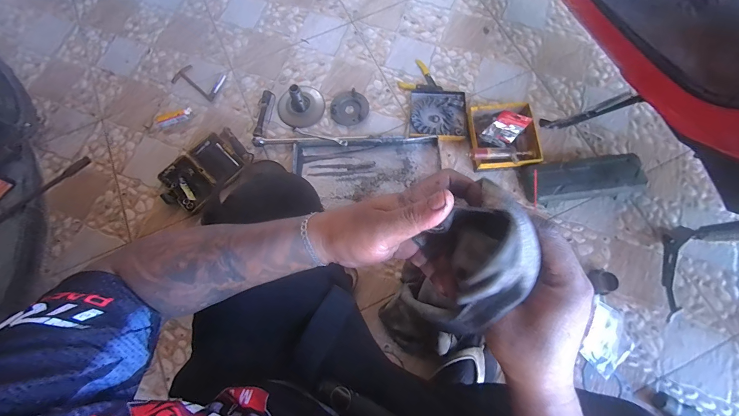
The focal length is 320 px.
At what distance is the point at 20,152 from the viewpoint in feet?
2.089

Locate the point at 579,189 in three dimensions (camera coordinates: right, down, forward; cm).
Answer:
(51.8, -4.6, 79.7)

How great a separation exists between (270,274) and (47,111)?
3.523 ft

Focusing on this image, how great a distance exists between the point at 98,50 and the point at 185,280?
1106mm

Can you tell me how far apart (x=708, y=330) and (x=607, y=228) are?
0.298 meters

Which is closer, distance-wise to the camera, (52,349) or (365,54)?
(52,349)

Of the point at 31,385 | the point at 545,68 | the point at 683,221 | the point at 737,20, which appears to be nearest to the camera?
the point at 31,385

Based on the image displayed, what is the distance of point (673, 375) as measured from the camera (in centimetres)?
71.8

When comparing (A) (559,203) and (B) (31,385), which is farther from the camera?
(A) (559,203)

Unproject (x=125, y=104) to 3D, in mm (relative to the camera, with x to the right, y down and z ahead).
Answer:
(-708, -300, 934)

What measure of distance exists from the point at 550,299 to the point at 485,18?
1052 mm

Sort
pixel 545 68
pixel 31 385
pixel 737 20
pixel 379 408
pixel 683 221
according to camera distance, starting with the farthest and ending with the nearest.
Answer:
pixel 545 68 > pixel 683 221 > pixel 737 20 > pixel 379 408 > pixel 31 385

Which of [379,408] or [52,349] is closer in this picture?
[52,349]

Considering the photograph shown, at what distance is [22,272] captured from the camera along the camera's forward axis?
20.67 inches

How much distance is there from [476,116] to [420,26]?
36.8cm

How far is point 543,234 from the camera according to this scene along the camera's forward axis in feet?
0.734

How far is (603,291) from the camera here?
75.6cm

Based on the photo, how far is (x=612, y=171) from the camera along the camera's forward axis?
812 millimetres

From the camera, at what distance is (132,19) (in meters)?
1.006

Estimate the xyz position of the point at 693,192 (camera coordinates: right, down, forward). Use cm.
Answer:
(83.7, -4.0, 83.3)

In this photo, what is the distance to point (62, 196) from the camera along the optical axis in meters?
0.824

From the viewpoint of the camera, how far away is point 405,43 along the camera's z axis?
991 mm

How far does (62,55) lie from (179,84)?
0.379 metres
